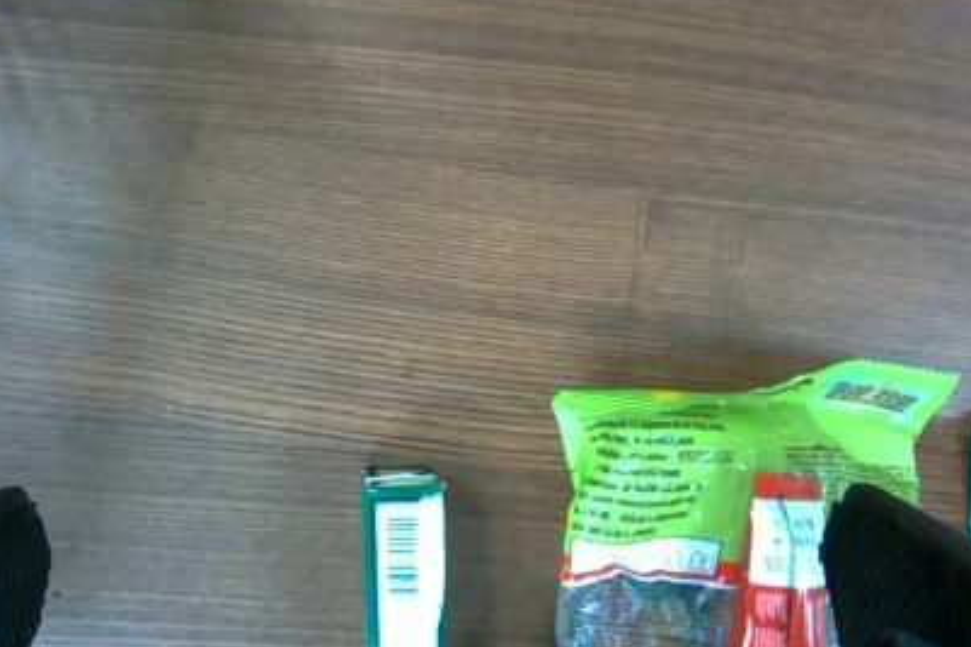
Question: What's the distance to the packet @ (671, 451) from the camera position?
Answer: 0.240m

Question: Compute the distance between the fingertips and the printed barcode @ (403, 524).
Answer: 0.149m

Question: Left or right: which way must the jaws travel to line up with the packet @ (671, 451)?
Answer: Right

